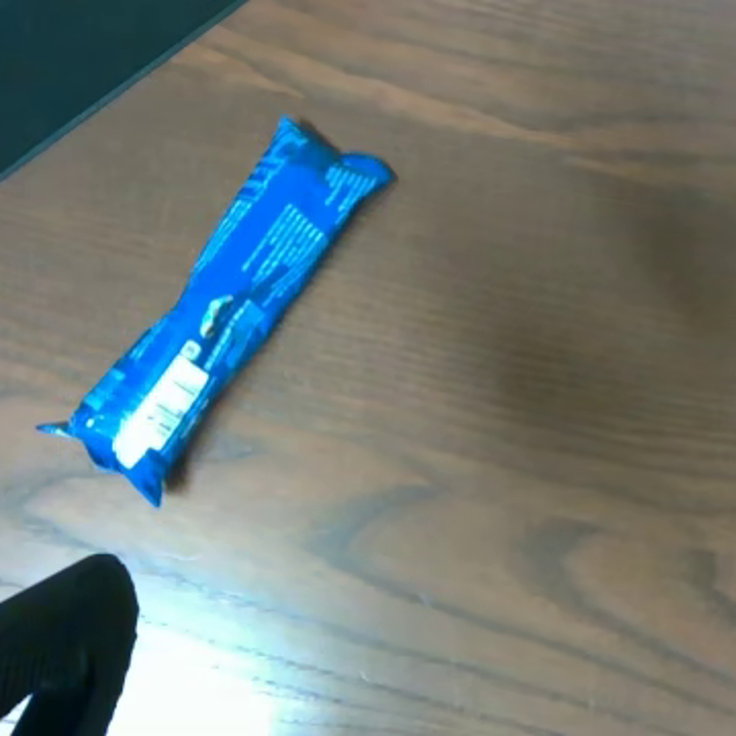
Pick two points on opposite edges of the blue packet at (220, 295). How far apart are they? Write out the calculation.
Actual size ~ 17.0 cm
Edge pixels: (99, 466), (330, 143)
Size in pixels = sqrt((330 - 99)**2 + (466 - 143)**2) = 397 px
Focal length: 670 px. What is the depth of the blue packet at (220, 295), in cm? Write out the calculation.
Distance = focal length * actual size / size in pixels = 670 * 17.0 / 397 = 28.7 cm
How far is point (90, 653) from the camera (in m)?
0.087
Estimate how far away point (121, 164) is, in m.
0.327
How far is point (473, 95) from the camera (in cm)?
35.3
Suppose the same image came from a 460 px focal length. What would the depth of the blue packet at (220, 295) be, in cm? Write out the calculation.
Distance = focal length * actual size / size in pixels = 460 * 17.0 / 397 = 19.7 cm
